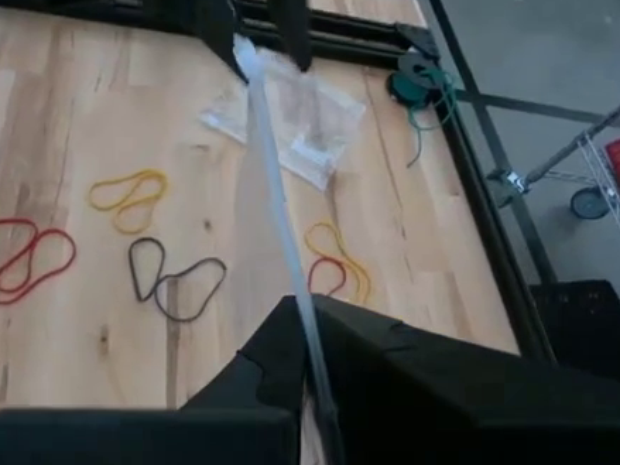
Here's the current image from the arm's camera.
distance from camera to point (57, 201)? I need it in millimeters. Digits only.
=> 392
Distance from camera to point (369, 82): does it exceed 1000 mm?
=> No.
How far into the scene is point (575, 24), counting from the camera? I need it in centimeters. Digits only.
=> 277
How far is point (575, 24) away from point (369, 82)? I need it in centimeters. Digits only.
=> 275
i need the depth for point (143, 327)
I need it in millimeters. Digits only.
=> 369
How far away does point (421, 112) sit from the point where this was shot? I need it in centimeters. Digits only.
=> 64
